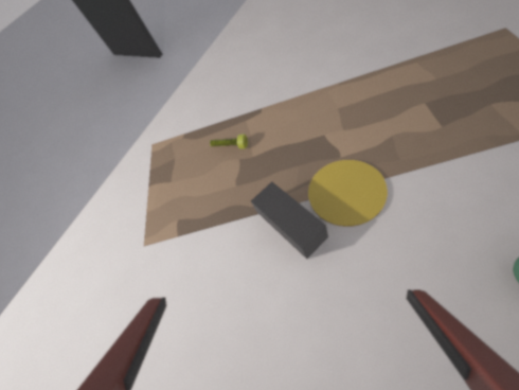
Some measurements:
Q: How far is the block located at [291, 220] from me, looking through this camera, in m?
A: 0.338 m
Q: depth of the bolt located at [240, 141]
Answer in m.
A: 0.449 m
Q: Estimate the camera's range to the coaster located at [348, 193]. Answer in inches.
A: 14.6 in
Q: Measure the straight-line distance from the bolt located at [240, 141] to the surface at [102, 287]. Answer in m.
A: 0.286 m
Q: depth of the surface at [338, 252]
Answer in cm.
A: 34.0 cm
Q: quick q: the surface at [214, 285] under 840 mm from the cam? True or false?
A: True
